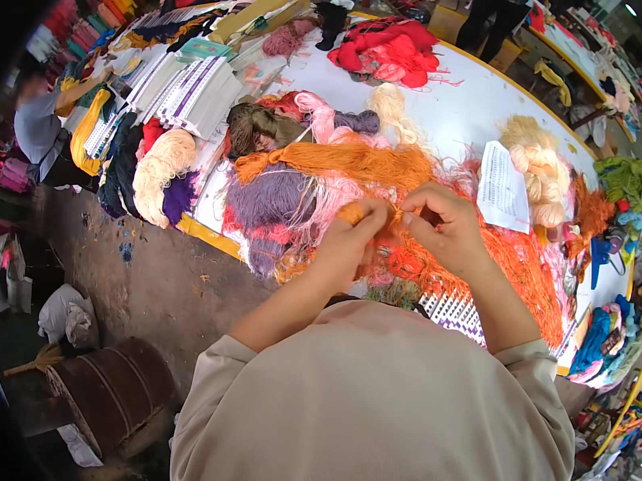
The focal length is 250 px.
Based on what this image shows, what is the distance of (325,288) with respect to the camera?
0.963 feet

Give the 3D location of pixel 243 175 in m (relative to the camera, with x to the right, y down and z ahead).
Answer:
(-0.214, -0.175, 0.639)

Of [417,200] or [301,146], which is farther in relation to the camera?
[301,146]

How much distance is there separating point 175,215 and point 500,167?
1.097 meters

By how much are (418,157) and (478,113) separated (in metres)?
0.385

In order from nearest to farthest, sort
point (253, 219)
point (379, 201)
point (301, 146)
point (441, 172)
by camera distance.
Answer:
point (379, 201) → point (301, 146) → point (253, 219) → point (441, 172)

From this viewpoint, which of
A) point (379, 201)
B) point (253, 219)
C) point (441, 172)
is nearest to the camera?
point (379, 201)

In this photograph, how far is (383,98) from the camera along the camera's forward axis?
2.384 feet

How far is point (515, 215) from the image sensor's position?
0.606m

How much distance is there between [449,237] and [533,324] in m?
0.197

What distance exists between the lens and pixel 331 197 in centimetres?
61.7

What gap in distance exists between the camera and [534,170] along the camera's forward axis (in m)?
0.609

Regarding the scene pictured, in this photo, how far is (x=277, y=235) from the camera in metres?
0.663

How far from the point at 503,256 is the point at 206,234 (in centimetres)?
95.9

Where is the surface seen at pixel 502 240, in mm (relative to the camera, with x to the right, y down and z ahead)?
(567, -1, 624)

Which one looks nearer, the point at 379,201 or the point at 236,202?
the point at 379,201

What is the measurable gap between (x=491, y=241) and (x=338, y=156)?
0.523 m

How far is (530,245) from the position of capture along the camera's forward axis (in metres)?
0.624

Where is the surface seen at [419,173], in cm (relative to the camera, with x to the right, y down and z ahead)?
(28.1, -19.6, 66.0)

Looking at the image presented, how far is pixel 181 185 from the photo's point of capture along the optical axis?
2.412 ft

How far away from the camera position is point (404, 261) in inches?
26.23

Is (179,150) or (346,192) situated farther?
(179,150)

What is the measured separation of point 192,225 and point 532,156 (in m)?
1.193
